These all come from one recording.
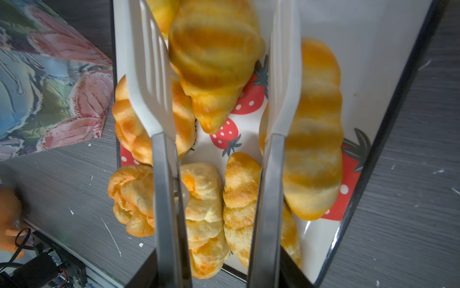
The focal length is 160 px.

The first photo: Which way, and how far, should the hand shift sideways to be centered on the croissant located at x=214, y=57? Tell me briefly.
2 millimetres left.
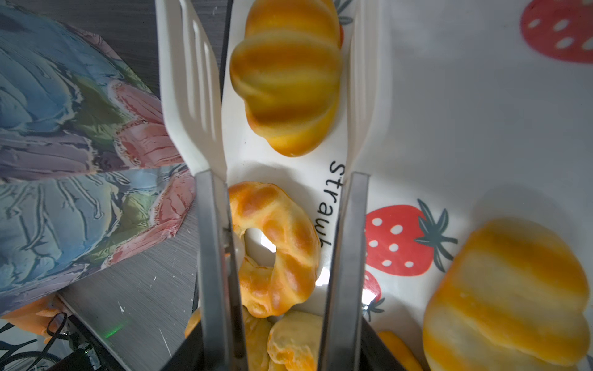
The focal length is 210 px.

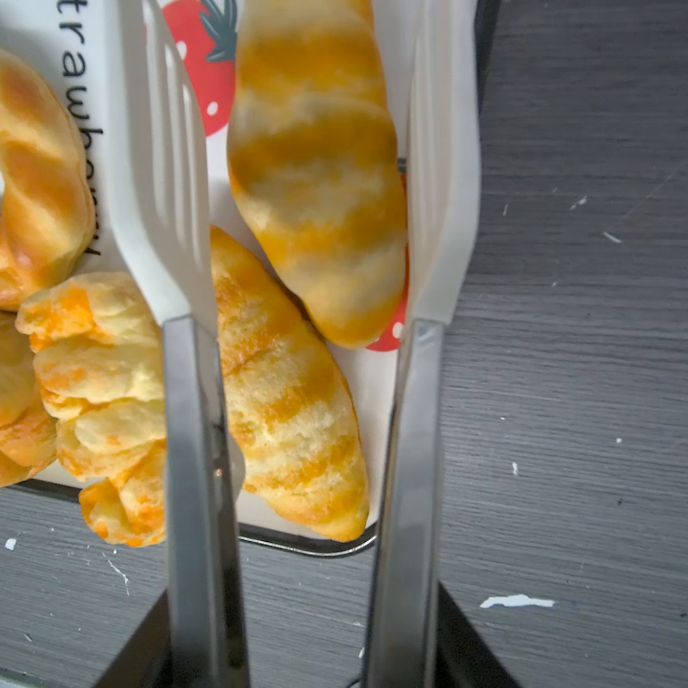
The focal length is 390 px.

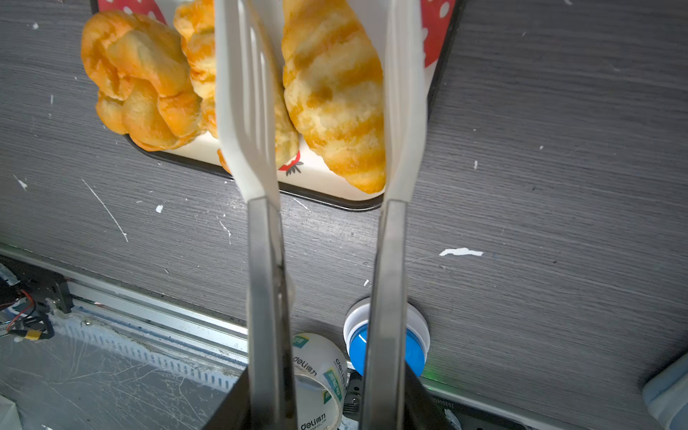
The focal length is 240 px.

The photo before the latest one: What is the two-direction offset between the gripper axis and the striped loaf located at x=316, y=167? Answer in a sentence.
You'd go 5 millimetres right and 80 millimetres up.
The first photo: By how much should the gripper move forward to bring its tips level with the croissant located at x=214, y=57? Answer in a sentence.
It's 64 millimetres.
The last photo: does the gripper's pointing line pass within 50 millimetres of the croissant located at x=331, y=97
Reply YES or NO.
NO
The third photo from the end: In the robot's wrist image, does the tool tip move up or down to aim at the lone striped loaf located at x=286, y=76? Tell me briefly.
Needs to go up.
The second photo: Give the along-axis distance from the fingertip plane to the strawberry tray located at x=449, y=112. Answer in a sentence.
I'd say 56 millimetres.
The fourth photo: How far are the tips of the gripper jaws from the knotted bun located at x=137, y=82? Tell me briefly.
201 millimetres away.
